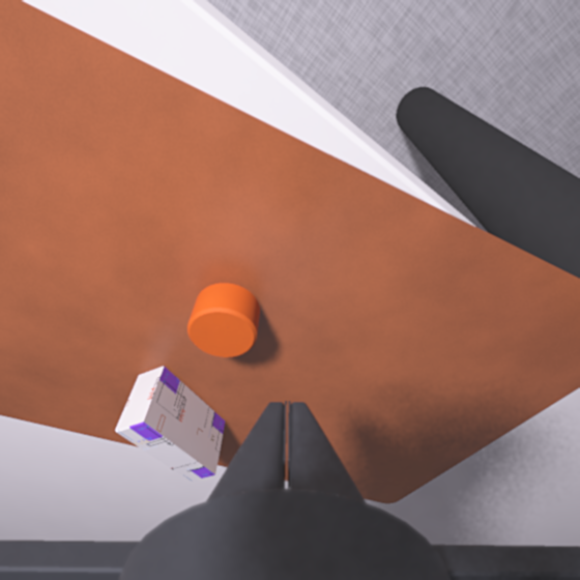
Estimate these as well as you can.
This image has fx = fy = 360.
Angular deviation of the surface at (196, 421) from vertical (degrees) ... 0°
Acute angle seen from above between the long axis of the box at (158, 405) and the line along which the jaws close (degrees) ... 62°
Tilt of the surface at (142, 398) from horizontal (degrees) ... 90°
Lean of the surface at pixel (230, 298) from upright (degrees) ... 0°
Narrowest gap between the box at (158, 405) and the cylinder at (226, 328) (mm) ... 50 millimetres
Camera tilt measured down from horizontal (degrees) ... 52°
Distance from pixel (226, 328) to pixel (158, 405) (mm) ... 75 millimetres
